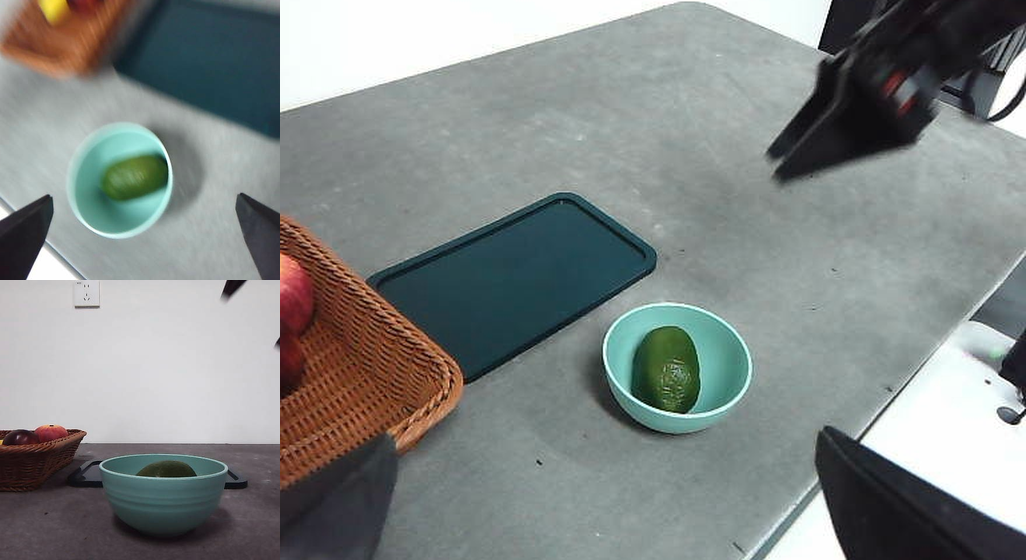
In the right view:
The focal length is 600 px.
Question: Tool tip moves 0.3 metres along its heading. Still short of the round mint-green bowl at (x=720, y=362) afterwards? Return a boolean.
Answer: True

Question: Quick one: lateral offset from the jaws to the round mint-green bowl at (x=720, y=362) in meters? No need to be exact.
Answer: 0.09 metres to the right.

